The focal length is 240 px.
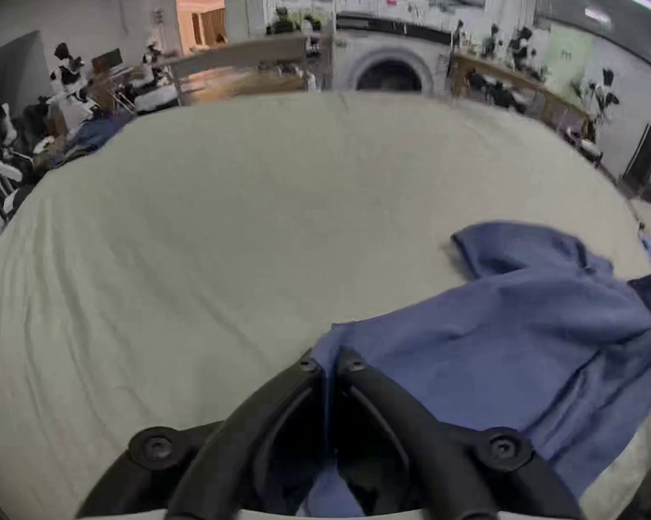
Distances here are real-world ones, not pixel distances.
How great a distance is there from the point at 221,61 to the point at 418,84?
984 millimetres

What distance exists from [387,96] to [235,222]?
24.24 inches

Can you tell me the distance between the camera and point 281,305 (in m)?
0.199

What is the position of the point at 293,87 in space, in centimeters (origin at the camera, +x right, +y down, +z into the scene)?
(-17.8, -94.2, 109.0)

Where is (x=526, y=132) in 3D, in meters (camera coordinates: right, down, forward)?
(0.643, -0.391, 0.519)

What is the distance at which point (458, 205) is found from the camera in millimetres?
281

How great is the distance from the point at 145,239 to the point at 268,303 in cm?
18.0

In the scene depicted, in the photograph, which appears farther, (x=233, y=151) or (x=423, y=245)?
(x=233, y=151)

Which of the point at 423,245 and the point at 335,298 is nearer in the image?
the point at 335,298

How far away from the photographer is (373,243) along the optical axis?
0.790 feet

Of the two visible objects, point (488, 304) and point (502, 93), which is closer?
point (488, 304)

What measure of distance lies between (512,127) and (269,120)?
717mm

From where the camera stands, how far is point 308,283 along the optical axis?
21.2cm

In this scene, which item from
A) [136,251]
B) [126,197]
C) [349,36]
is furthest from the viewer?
[349,36]

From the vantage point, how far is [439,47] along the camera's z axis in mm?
750

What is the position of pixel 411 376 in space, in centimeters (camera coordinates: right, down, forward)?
(6.2, 8.6, 15.8)

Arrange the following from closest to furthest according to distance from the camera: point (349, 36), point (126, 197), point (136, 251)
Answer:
point (136, 251) → point (126, 197) → point (349, 36)

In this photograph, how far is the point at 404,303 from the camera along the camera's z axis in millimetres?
202

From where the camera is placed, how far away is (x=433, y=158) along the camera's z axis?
0.352m

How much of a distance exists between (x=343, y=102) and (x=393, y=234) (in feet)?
1.549

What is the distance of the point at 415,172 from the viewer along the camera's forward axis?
0.324 m

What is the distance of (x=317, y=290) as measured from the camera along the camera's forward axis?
20.8 cm

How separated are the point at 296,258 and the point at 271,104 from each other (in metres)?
0.513
